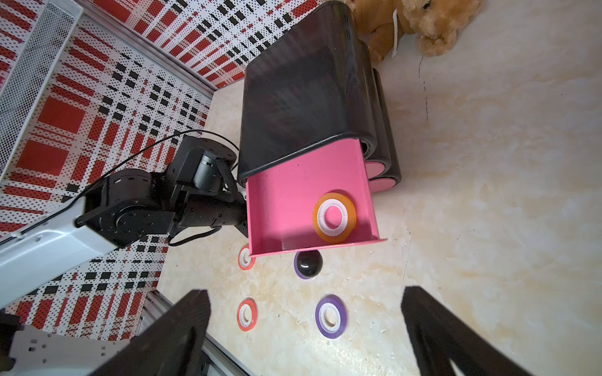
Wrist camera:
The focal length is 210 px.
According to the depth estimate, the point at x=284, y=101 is 27.8cm from the camera.
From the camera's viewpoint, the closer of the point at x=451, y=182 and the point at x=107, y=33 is the point at x=451, y=182.
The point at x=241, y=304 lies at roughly 46.6cm from the camera.
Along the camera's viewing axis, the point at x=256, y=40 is 64.8cm out.
